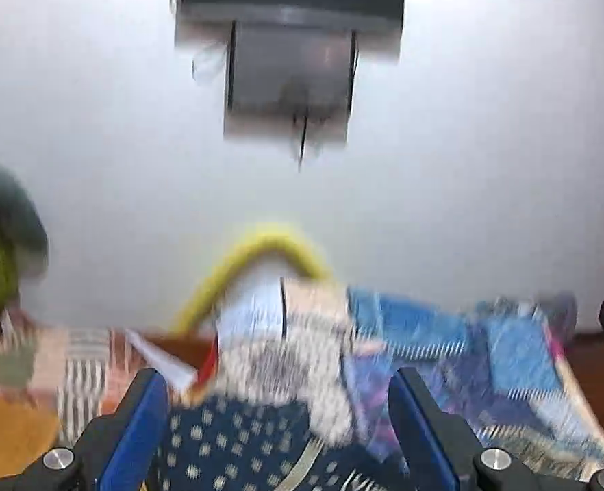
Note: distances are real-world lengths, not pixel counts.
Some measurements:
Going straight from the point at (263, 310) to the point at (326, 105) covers 0.80 m.
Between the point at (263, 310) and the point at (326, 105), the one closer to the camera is the point at (263, 310).
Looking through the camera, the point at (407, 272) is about 1.61 m away.
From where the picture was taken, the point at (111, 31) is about 1.18 m away.
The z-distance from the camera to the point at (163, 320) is 1.54 m.
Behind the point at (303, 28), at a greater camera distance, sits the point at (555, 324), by 0.24 m.
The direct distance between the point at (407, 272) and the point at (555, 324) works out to 0.65 m.
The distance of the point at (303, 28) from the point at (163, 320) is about 1.16 m.
